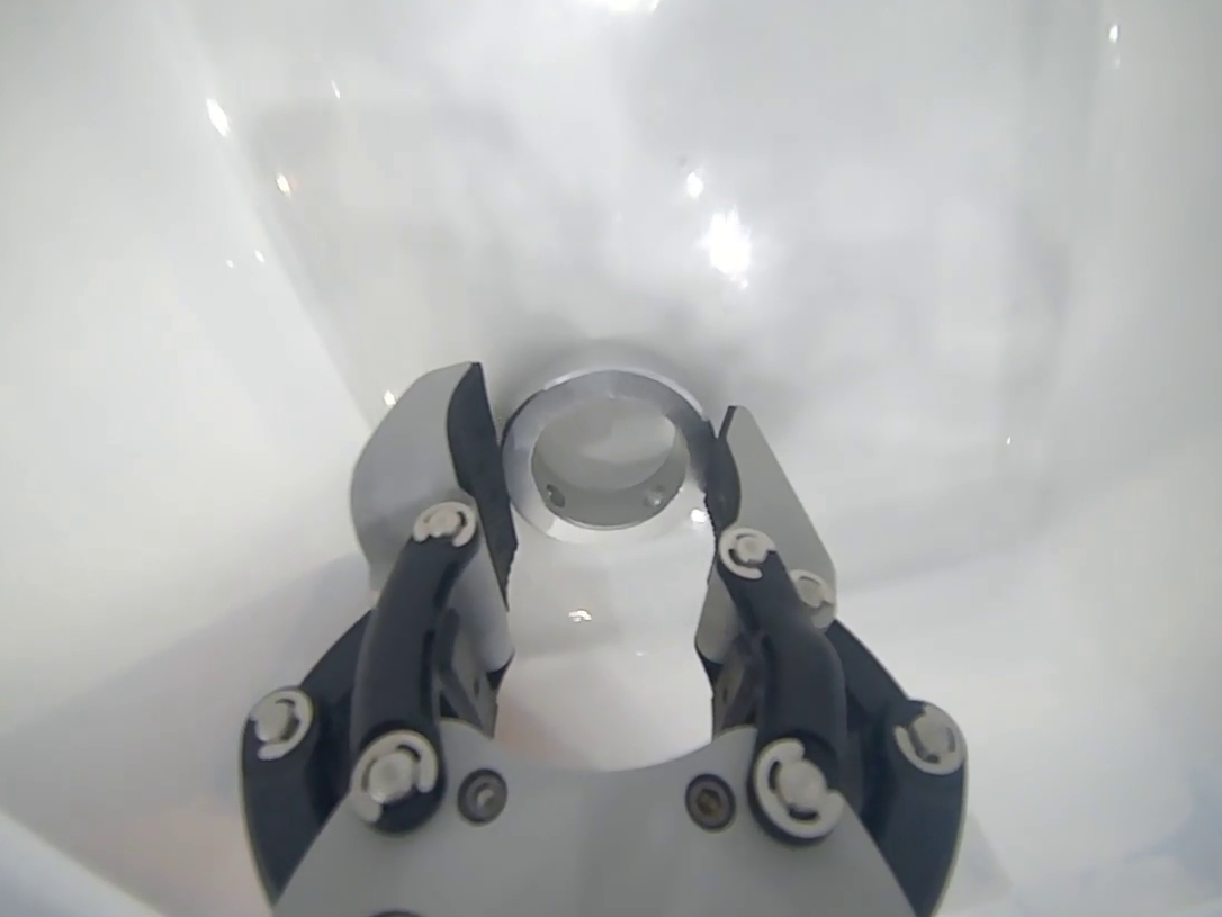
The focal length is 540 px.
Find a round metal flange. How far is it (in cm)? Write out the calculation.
Position in the image: (571, 510)
Edges: (592, 370), (623, 532)
Span in the image = sqrt((623 - 592)**2 + (532 - 370)**2) = 165 px
Actual span ~ 4.2 cm
Depth = focal length * actual span / span in the image = 540 * 4.2 / 165 = 13.7 cm
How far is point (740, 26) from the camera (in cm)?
9.7
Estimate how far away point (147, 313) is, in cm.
11.7
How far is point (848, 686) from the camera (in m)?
0.079
